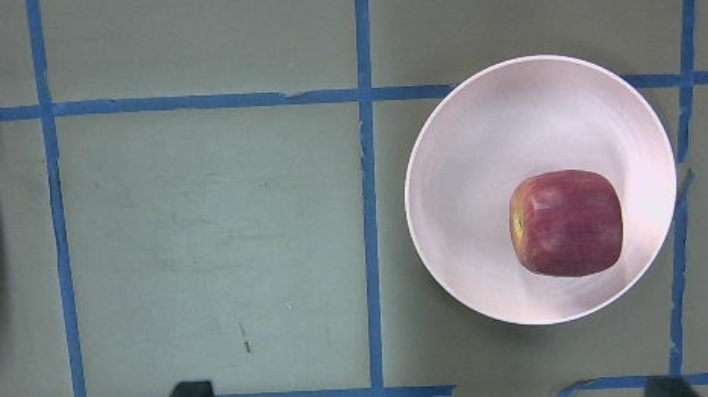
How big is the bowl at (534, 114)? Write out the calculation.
True span ≈ 19.5 cm
Edges: (405, 189), (675, 189)
Apparent span = 675 - 405 = 270 px
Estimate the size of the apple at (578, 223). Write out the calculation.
True span ≈ 7.4 cm
Edges: (510, 223), (622, 223)
Apparent span = 622 - 510 = 112 px
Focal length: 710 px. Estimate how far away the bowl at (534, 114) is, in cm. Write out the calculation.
Depth = focal length × true span / apparent span = 710 × 19.5 / 270 = 51.3 cm
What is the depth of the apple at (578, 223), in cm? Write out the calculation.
Depth = focal length × true span / apparent span = 710 × 7.4 / 112 = 46.9 cm
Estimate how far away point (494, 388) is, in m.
0.565
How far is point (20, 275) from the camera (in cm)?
54.7
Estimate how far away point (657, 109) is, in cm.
52.7
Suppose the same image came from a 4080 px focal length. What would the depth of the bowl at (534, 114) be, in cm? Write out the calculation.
Depth = focal length × true span / apparent span = 4080 × 19.5 / 270 = 294.7 cm
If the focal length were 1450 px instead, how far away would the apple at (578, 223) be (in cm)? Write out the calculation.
Depth = focal length × true span / apparent span = 1450 × 7.4 / 112 = 95.8 cm
